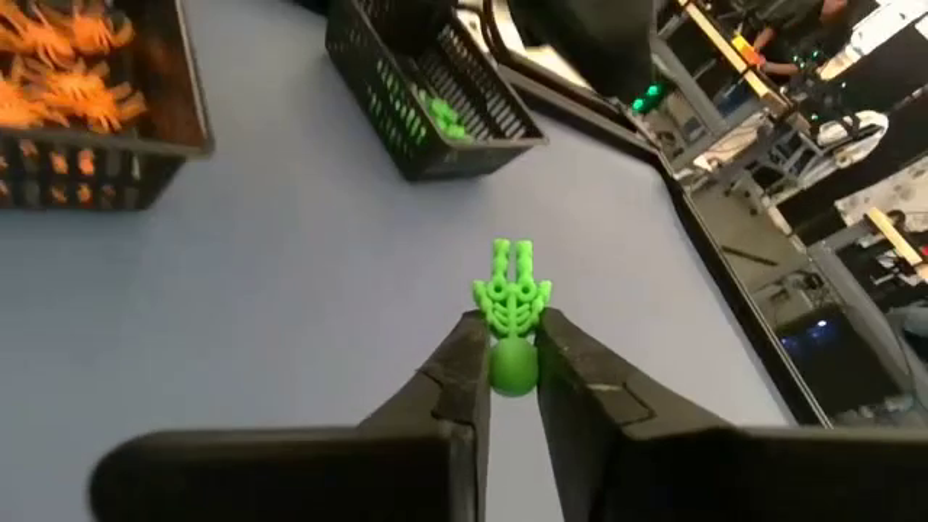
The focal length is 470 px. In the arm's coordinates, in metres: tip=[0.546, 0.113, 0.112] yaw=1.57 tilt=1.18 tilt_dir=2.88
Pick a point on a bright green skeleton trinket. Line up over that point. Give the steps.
Bright green skeleton trinket: at (509, 313)
Where the gripper would land: (508, 338)
Error right in the image ≈ -0.004 m
Error up in the image ≈ 0.002 m
Image right, in the arm's axes = (cos(yaw), sin(yaw)) = (cos(1.57), sin(1.57)) = (0.001, 1.000)
Image up, in the arm's axes = (-sin(yaw), cos(yaw)) = (-1.000, 0.001)
Move = error right × image right + error up × image up = -0.004 × (0.001, 1.000) + 0.002 × (-1.000, 0.001) = (-0.002, -0.004) m
New position = tip + move = (0.546, 0.113) + (-0.002, -0.004) = (0.544, 0.109) m
Length of the move = √((-0.002)² + (-0.004)²) = 0.004 m
Already lined up (within 0.02 m)? 0.004 < 0.02, so yes
